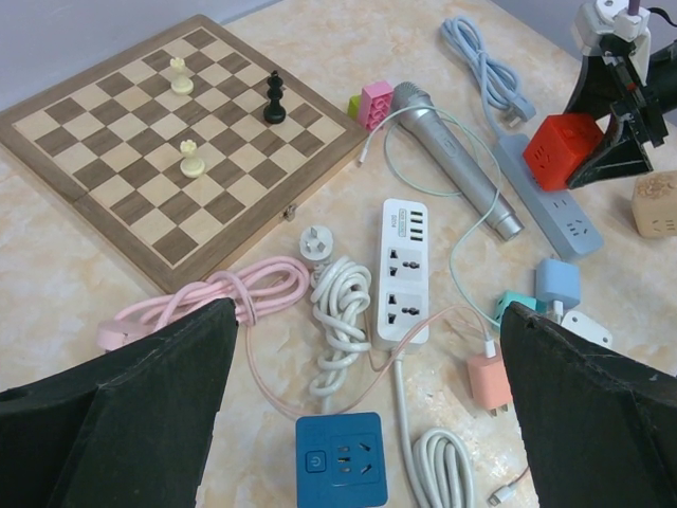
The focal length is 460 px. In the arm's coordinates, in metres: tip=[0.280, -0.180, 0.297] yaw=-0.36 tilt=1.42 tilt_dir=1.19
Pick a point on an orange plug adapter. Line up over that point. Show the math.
Orange plug adapter: pixel (492, 394)
Going straight down, the gripper lands at: (326, 428)
Error right in the image ≈ 0.149 m
Error up in the image ≈ 0.044 m
Image right, in the arm's axes = (cos(yaw), sin(yaw)) = (cos(-0.36), sin(-0.36)) = (0.936, -0.352)
Image up, in the arm's axes = (-sin(yaw), cos(yaw)) = (0.352, 0.936)
Move = error right × image right + error up × image up = 0.149 × (0.936, -0.352) + 0.044 × (0.352, 0.936) = (0.155, -0.011) m
Goal = tip + move = (0.280, -0.180) + (0.155, -0.011) = (0.435, -0.191) m
Distance to move = √(0.155² + (-0.011)²) = 0.155 m
Lined up before moving (within 0.02 m)? 0.155 ≥ 0.02, so no
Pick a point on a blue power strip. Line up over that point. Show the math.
Blue power strip: pixel (342, 481)
Going straight down, the gripper lands at: (326, 428)
Error right in the image ≈ 0.011 m
Error up in the image ≈ -0.032 m
Image right, in the arm's axes = (cos(yaw), sin(yaw)) = (cos(-0.36), sin(-0.36)) = (0.936, -0.352)
Image up, in the arm's axes = (-sin(yaw), cos(yaw)) = (0.352, 0.936)
Move = error right × image right + error up × image up = 0.011 × (0.936, -0.352) + (-0.032) × (0.352, 0.936) = (-0.001, -0.034) m
Goal = tip + move = (0.280, -0.180) + (-0.001, -0.034) = (0.279, -0.214) m
Distance to move = √((-0.001)² + (-0.034)²) = 0.034 m
Lined up before moving (within 0.02 m)? 0.034 ≥ 0.02, so no
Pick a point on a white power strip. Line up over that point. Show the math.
White power strip: pixel (401, 296)
Going straight down, the gripper lands at: (326, 428)
Error right in the image ≈ 0.070 m
Error up in the image ≈ 0.133 m
Image right, in the arm's axes = (cos(yaw), sin(yaw)) = (cos(-0.36), sin(-0.36)) = (0.936, -0.352)
Image up, in the arm's axes = (-sin(yaw), cos(yaw)) = (0.352, 0.936)
Move = error right × image right + error up × image up = 0.070 × (0.936, -0.352) + 0.133 × (0.352, 0.936) = (0.112, 0.100) m
Goal = tip + move = (0.280, -0.180) + (0.112, 0.100) = (0.392, -0.080) m
Distance to move = √(0.112² + 0.100²) = 0.150 m
Lined up before moving (within 0.02 m)? 0.150 ≥ 0.02, so no
